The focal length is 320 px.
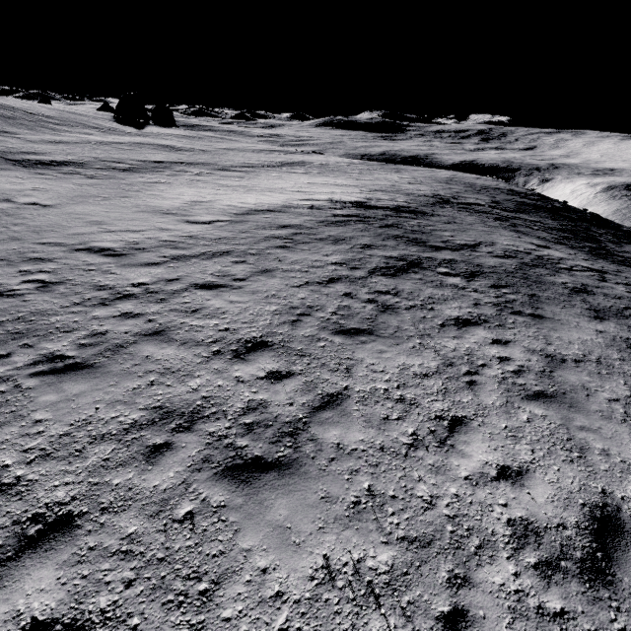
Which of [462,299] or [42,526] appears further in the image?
[462,299]

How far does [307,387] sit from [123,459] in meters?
3.01

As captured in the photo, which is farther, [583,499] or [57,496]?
[583,499]

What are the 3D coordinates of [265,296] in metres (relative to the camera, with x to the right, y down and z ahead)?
(-1.39, -0.54, 8.80)

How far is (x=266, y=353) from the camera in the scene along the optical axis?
6.68 metres

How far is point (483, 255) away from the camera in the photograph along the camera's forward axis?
14430 mm

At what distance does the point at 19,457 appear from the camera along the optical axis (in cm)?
432

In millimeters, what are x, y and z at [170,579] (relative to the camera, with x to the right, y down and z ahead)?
(-1539, 2790, 3338)

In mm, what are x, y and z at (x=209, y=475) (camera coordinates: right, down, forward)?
(-1451, 2194, 4320)

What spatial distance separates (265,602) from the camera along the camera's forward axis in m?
3.24

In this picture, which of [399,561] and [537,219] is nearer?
[399,561]

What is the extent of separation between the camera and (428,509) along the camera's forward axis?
4195mm

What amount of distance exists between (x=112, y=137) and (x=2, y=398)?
161 ft

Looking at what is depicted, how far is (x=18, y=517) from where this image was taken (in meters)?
3.71

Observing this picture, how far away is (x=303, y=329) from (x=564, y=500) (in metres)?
5.42

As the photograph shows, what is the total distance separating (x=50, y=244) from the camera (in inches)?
425

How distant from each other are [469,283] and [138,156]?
108ft

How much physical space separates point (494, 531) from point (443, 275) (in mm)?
9023

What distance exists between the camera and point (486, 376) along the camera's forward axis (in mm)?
6773

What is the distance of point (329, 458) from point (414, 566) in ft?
5.25

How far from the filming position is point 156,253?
424 inches

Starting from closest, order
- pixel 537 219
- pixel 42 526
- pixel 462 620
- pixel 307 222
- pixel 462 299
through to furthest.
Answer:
pixel 462 620 → pixel 42 526 → pixel 462 299 → pixel 307 222 → pixel 537 219

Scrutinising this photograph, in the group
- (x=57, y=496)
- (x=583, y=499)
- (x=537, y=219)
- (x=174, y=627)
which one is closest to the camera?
(x=174, y=627)
